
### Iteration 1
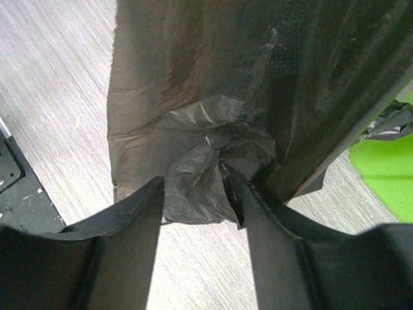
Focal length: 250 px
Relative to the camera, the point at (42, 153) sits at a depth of 40 centimeters.

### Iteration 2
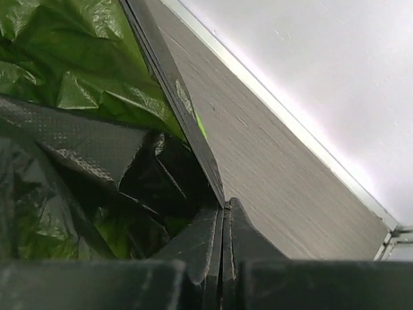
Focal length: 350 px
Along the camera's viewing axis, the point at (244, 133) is 60 centimeters out.
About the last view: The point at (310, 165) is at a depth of 62 centimeters.
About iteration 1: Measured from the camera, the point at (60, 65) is 41 centimeters away.
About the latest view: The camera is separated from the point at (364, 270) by 3 centimeters.
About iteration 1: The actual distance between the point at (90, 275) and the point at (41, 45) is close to 48 centimeters.
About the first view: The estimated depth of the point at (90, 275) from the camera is 6 centimeters.
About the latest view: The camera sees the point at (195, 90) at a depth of 59 centimeters.
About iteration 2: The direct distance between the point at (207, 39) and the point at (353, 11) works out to 27 centimeters.
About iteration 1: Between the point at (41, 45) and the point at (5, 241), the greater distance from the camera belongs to the point at (41, 45).
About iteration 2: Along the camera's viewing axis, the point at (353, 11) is 43 centimeters out.
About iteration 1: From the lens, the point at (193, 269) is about 36 centimeters away.
